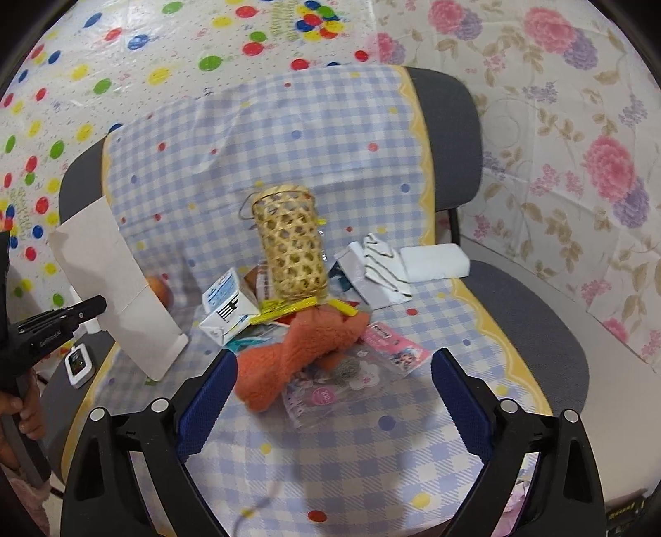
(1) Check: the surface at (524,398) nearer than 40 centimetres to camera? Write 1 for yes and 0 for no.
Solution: 1
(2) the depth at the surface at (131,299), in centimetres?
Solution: 22.1 centimetres.
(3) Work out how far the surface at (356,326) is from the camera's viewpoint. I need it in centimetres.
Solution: 27.9 centimetres.
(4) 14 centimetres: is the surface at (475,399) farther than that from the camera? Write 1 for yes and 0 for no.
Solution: 0
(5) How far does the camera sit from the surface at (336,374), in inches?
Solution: 8.7 inches.
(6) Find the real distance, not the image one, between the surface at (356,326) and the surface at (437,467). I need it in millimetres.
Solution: 172 millimetres.
